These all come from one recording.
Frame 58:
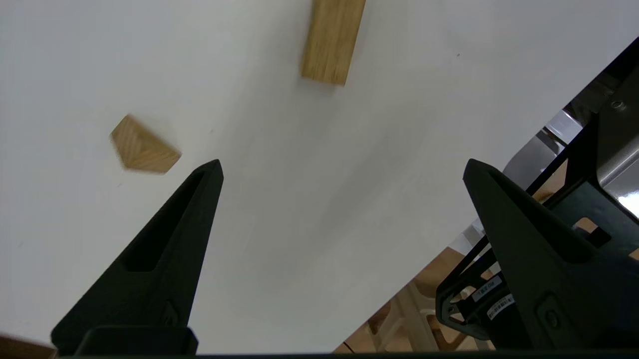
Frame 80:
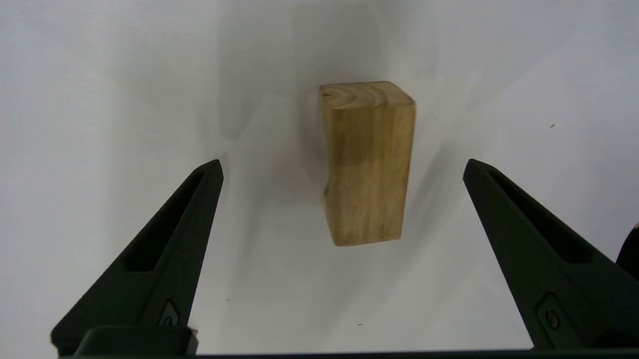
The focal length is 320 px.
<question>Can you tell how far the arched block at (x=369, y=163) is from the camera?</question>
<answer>11.5 centimetres.</answer>
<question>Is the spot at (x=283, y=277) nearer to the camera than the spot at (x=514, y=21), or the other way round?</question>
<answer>The spot at (x=514, y=21).</answer>
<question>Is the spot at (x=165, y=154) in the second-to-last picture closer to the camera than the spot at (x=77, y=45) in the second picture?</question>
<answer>No.</answer>
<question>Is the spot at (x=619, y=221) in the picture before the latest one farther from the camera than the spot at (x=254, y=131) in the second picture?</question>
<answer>Yes.</answer>
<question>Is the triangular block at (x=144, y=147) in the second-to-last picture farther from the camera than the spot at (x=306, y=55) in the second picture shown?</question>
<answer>Yes.</answer>
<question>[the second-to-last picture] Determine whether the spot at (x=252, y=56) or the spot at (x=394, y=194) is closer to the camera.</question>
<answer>The spot at (x=252, y=56).</answer>
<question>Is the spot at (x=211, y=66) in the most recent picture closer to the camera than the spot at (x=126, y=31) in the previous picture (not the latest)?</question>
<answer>Yes.</answer>
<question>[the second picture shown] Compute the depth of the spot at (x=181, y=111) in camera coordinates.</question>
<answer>12.8 centimetres.</answer>
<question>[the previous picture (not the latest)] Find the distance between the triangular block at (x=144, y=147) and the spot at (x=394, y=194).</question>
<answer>20.7 centimetres.</answer>
